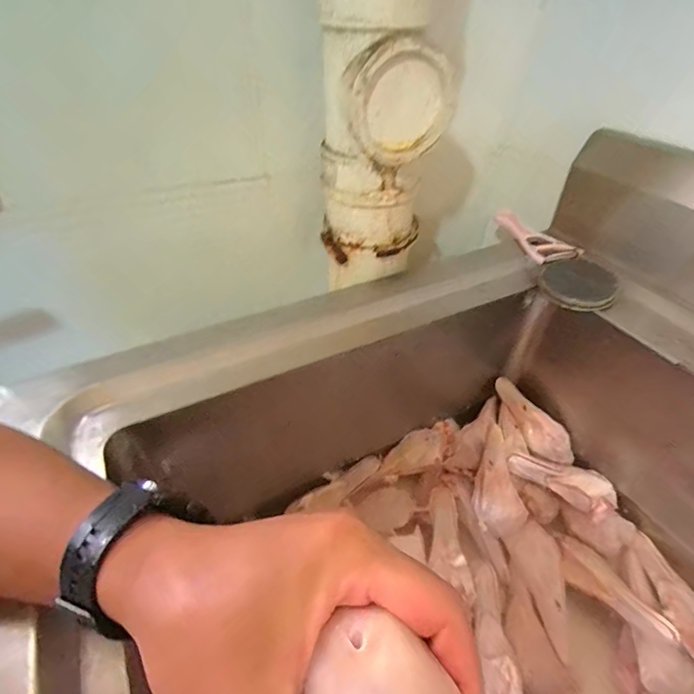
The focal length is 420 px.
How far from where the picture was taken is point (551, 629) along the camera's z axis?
1.384 ft

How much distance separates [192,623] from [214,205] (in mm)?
515

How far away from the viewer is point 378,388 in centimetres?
48.6

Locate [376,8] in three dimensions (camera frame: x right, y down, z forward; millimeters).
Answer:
(26, -294, 364)

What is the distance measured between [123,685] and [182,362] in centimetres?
23.3

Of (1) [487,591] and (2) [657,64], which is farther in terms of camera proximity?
(2) [657,64]

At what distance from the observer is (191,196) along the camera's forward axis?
1.702 ft

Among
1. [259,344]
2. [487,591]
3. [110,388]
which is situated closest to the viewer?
[110,388]

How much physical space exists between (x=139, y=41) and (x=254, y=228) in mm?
295

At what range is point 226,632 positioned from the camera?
0.489ft

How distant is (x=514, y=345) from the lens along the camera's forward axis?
558 millimetres

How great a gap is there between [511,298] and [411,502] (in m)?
0.276

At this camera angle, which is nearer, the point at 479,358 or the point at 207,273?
the point at 479,358

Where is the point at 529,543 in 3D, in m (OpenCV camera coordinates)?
(0.207, 0.223, 0.473)

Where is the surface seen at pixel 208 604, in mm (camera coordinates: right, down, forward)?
(-51, 95, 154)

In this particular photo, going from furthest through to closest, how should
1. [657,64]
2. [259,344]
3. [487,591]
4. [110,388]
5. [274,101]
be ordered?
[274,101], [657,64], [487,591], [259,344], [110,388]

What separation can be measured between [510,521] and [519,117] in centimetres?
54.9

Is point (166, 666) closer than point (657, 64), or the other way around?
point (166, 666)

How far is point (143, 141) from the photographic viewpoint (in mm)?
560

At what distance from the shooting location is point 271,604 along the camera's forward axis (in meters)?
0.150

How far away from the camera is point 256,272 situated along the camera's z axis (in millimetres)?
721

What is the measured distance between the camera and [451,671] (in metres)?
0.145

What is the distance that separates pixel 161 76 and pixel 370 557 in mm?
529
